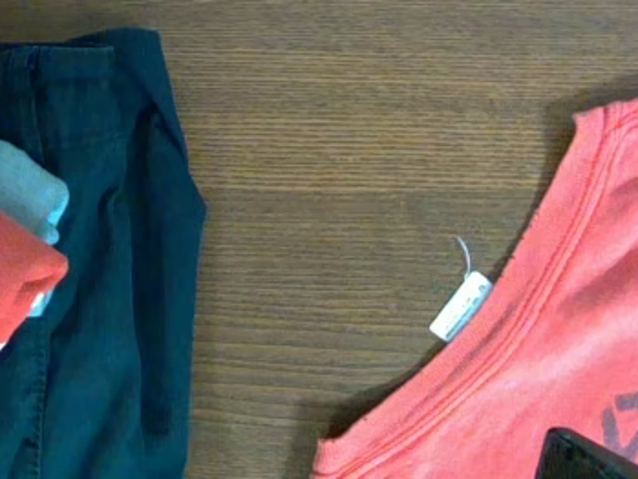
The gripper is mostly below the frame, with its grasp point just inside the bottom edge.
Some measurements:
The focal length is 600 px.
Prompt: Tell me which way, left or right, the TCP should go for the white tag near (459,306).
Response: The white tag near (459,306) lies to the gripper's right.

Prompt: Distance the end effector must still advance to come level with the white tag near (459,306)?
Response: Looking down the gripper's axis, the fingertips are behind the white tag near (459,306) by 155 millimetres.

